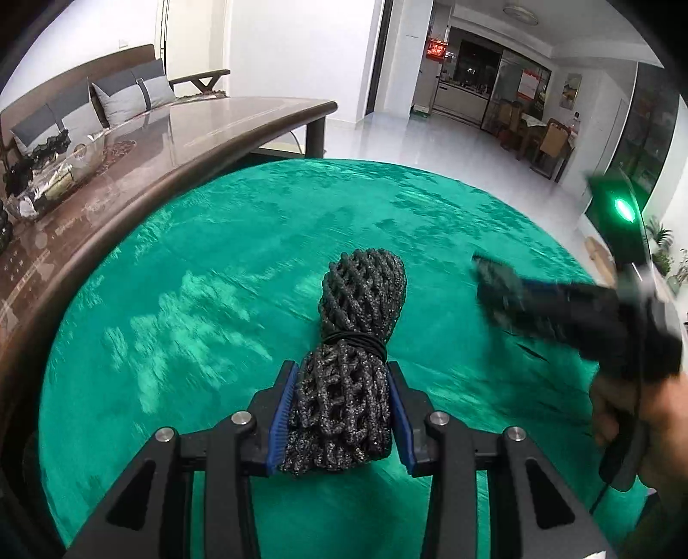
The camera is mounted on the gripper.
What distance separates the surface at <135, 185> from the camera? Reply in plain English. The camera depth at the surface at <135, 185> is 23.9 cm.
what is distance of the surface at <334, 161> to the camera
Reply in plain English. In this image, the depth of the surface at <334, 161> is roughly 36.5 cm.
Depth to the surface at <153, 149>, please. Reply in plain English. The distance between the camera and the surface at <153, 149> comes out to 32.4 cm.
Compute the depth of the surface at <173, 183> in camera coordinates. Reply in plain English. The surface at <173, 183> is at a depth of 25.3 cm.
